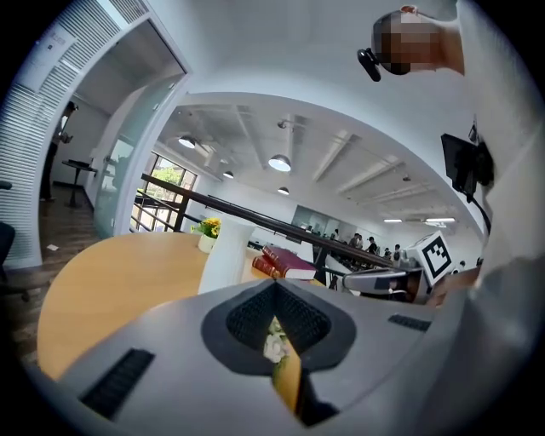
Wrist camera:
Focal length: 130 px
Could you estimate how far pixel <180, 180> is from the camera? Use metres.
Approximately 4.74 m.

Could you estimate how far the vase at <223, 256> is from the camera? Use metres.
Approximately 0.23 m.

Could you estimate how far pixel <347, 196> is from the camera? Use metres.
Approximately 5.59 m.

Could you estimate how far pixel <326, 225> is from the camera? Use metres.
Approximately 5.84 m.

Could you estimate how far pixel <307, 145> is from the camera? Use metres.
Approximately 3.70 m.

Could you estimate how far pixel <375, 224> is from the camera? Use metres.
Approximately 5.53 m.

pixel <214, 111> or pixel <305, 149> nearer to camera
Should be pixel <214, 111>.

